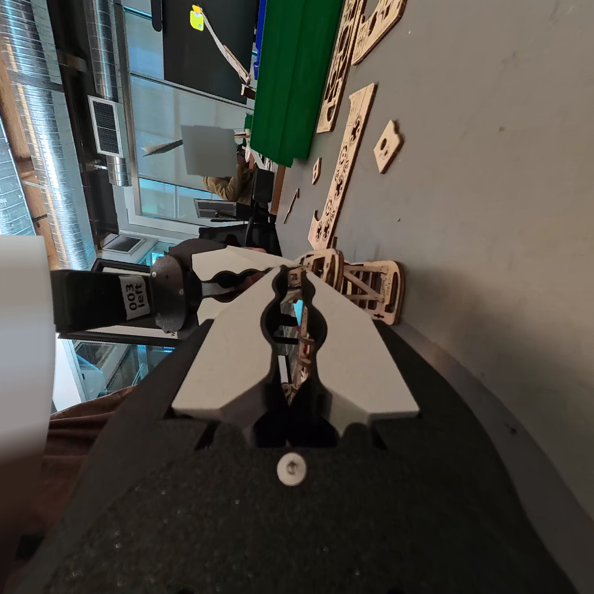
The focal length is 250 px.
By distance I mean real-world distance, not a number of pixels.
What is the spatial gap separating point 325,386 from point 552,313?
2.95 inches

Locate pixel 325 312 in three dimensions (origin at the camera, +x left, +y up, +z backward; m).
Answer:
(-0.011, -0.006, -0.099)

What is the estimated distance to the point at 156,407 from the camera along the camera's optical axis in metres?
0.065

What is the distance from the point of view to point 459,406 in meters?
0.065

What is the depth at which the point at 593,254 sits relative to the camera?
0.070 m

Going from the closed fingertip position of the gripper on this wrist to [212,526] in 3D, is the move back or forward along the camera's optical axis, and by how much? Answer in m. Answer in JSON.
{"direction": "back", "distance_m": 0.110}

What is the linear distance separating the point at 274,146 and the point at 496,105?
380 mm

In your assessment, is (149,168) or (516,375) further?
(149,168)

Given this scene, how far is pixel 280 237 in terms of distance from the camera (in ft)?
2.127

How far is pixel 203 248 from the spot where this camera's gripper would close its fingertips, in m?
0.107

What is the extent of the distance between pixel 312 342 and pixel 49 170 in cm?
393.9

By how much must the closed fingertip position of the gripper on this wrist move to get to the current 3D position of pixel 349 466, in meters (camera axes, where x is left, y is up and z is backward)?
(-0.011, -0.049, 0.102)

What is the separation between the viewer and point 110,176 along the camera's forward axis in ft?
13.055

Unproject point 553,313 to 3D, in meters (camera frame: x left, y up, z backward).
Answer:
(-0.080, -0.005, -0.077)

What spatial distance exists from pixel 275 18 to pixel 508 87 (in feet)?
1.303

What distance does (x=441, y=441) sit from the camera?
0.189ft

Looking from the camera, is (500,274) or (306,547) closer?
(306,547)

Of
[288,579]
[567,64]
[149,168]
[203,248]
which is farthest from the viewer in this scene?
[149,168]

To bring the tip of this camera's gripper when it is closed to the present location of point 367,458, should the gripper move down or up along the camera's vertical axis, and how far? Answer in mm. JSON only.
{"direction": "down", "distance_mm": 48}

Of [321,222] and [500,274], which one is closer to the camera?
[500,274]

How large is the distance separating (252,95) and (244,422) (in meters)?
2.596

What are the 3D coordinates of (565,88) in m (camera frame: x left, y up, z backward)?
(-0.088, 0.068, -0.082)

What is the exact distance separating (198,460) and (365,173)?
0.232 meters

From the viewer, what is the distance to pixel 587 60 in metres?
0.077

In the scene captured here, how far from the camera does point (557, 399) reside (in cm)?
7.4

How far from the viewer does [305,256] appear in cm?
17.3

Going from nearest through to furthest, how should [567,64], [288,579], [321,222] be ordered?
1. [288,579]
2. [567,64]
3. [321,222]
